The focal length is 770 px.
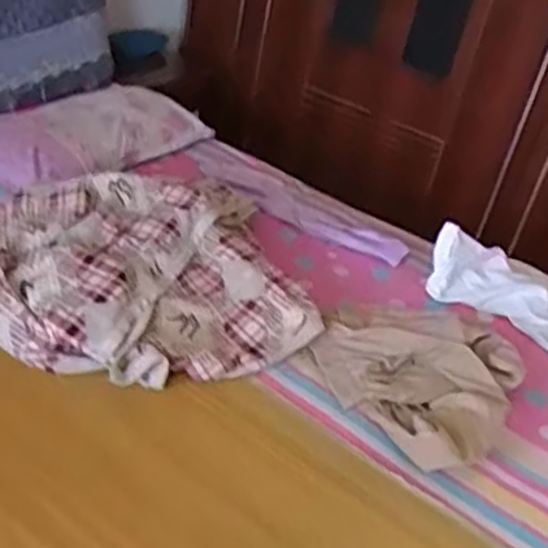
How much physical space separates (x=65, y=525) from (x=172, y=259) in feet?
1.874

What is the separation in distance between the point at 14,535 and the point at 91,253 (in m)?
0.524

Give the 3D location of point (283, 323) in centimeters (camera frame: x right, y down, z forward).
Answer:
(2.0, 10.2, 158.5)

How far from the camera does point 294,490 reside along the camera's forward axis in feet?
4.354

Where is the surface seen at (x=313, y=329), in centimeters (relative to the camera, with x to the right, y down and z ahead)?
(8.1, 11.3, 159.3)

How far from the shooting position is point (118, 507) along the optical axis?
1.319 meters

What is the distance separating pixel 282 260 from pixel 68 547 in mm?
881

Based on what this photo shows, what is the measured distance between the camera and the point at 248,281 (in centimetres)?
163.6

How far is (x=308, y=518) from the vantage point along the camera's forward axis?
4.216 ft

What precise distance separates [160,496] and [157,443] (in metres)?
0.109

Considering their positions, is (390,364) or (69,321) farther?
(390,364)

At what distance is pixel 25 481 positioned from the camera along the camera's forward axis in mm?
1375

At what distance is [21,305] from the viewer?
137.8 centimetres

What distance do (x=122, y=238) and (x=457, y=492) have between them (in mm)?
796

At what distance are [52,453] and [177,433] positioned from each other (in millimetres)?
232

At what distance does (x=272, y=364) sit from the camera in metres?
1.543

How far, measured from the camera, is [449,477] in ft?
4.572

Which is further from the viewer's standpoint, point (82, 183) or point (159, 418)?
point (82, 183)

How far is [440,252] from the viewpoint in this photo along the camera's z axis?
6.289 feet

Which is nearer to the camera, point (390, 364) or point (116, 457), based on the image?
point (116, 457)

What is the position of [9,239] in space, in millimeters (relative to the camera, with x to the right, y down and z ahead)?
(-525, -69, 1517)
